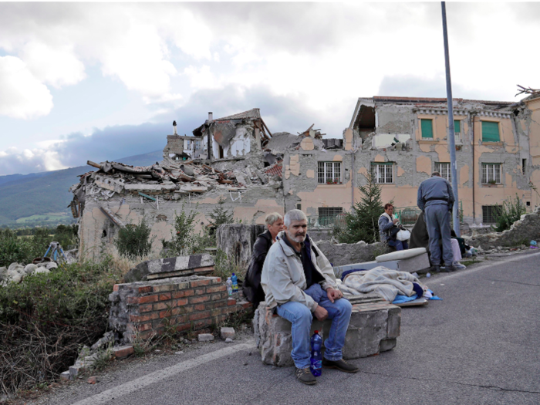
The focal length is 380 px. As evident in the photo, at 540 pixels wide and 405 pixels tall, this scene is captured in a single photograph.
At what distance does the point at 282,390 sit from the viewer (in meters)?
3.42

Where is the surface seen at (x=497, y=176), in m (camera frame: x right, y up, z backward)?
(16.58, 1.91, -28.05)

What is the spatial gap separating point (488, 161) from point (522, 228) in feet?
57.8

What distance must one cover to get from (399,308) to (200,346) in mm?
2462

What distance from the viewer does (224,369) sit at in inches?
157

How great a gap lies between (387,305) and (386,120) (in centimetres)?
2488

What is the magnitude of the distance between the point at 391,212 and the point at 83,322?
775cm

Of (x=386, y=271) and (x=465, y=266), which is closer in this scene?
(x=386, y=271)

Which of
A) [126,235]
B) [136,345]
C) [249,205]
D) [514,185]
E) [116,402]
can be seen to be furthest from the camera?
[514,185]

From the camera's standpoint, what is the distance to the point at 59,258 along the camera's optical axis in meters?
10.6

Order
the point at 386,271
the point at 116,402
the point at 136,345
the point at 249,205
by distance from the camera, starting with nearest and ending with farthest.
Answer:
the point at 116,402 < the point at 136,345 < the point at 386,271 < the point at 249,205

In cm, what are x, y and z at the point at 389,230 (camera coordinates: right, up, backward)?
(323, -75, -1034)

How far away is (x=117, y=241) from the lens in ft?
39.3

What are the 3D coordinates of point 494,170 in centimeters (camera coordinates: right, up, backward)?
(1633, 236, -2800)

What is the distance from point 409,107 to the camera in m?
27.3

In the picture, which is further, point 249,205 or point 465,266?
point 249,205

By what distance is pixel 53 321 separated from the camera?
4.74 meters

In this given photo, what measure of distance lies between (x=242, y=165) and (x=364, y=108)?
10.8 meters

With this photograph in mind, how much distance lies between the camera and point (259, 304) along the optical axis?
4.38 metres

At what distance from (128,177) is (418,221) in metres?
16.6

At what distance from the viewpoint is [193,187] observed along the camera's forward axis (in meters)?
22.5

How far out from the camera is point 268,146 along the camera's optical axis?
35.7 meters
